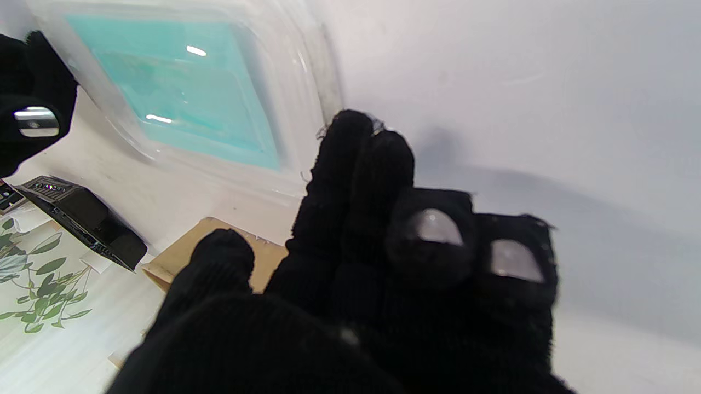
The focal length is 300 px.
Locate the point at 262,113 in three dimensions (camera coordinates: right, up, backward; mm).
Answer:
(-39, 36, -132)

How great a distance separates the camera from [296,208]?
0.175 meters

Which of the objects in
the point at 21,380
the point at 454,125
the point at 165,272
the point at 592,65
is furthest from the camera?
the point at 21,380

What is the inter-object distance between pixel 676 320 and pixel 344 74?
155 millimetres

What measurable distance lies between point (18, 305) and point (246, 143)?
863 mm

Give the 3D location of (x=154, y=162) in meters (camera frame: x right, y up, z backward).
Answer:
(-0.145, 0.023, -0.220)

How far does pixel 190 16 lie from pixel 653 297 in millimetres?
204

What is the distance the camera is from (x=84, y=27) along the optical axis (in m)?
0.148

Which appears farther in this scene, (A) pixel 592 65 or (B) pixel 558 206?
(B) pixel 558 206

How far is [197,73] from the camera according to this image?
134 mm

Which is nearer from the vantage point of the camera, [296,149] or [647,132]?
[647,132]

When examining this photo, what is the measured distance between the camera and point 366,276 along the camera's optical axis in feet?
0.250

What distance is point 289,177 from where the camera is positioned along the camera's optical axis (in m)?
0.156

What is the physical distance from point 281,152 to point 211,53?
50mm

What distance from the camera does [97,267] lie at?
70.7 centimetres

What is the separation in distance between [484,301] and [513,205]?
6.0 cm

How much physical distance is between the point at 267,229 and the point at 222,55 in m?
0.121

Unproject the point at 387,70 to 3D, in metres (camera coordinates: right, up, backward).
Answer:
(0.012, 0.039, -0.095)

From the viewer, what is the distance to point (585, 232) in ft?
0.339

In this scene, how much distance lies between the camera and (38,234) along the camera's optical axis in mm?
760

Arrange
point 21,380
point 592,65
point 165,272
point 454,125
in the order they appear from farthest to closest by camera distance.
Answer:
1. point 21,380
2. point 165,272
3. point 454,125
4. point 592,65

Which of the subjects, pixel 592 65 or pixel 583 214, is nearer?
pixel 592 65

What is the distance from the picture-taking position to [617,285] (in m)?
0.112
